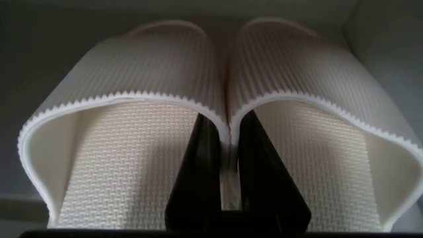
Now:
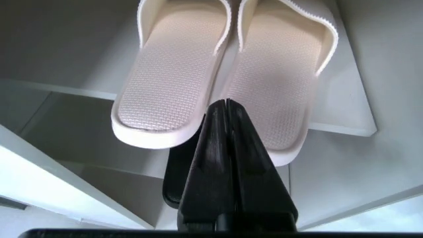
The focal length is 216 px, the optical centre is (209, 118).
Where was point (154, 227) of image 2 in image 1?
out of view
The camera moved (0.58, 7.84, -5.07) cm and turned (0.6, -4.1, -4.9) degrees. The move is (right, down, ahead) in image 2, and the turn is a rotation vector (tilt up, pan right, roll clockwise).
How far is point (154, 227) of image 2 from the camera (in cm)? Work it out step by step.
Match in image 1: out of view, so can't triangulate
Depth ≈ 57.4 cm
